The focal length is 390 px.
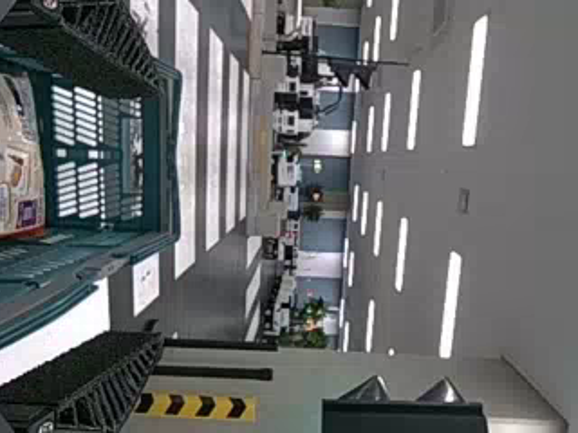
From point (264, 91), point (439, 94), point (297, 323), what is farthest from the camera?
point (297, 323)

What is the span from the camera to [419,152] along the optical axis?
19.232 ft

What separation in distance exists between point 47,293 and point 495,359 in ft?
11.415

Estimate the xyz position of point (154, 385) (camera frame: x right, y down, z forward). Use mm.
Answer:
(-870, 1099, 2589)

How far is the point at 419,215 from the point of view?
18.625 ft

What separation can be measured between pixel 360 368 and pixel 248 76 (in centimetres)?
471.2

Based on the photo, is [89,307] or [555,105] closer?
[89,307]

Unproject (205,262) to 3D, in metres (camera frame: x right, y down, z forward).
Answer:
(-0.875, 0.484, 4.175)

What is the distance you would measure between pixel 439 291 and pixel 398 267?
206.2 cm

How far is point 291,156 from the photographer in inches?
372.04

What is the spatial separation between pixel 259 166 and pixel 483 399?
5348mm

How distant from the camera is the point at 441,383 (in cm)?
189.9

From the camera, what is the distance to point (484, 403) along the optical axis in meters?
2.462

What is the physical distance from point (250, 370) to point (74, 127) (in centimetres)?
216.9

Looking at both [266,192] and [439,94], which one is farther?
[266,192]

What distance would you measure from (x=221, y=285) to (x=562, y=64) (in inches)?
161.46

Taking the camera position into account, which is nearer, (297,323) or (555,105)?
(555,105)

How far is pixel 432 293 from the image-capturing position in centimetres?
490.5

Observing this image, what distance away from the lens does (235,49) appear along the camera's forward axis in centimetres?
506.7

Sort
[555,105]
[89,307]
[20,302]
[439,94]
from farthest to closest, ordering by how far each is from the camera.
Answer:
1. [439,94]
2. [555,105]
3. [89,307]
4. [20,302]

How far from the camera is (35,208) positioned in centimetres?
39.7

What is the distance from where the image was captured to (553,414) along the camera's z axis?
92.66 inches

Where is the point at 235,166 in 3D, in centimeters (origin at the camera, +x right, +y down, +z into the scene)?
(-73.1, -69.1, 549.1)
